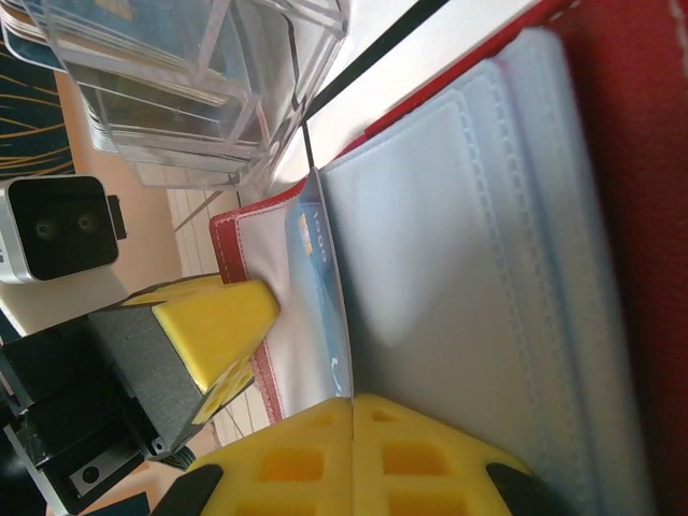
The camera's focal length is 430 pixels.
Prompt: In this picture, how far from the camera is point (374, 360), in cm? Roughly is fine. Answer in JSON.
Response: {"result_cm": 10}

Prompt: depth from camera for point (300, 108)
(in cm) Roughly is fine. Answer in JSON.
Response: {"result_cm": 13}

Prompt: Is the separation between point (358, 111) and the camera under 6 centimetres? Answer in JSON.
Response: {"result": false}

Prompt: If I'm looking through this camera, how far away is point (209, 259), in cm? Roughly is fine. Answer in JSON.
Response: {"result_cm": 35}

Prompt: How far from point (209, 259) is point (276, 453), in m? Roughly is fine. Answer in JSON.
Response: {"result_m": 0.30}

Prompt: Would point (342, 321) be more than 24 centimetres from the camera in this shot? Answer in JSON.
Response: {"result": false}

